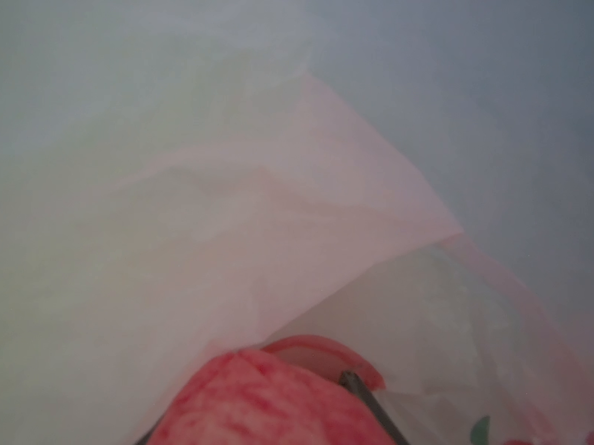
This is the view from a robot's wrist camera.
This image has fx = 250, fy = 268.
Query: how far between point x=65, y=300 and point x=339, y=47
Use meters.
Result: 0.21 meters
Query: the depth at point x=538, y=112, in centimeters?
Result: 16 centimeters
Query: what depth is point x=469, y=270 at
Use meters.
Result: 0.12 meters
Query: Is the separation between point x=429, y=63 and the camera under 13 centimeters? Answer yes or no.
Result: no
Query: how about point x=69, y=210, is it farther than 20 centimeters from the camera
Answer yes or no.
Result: no
